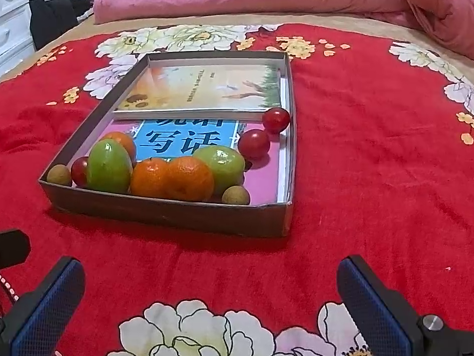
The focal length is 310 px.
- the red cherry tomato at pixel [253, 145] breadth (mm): 31
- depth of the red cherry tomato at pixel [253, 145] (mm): 287
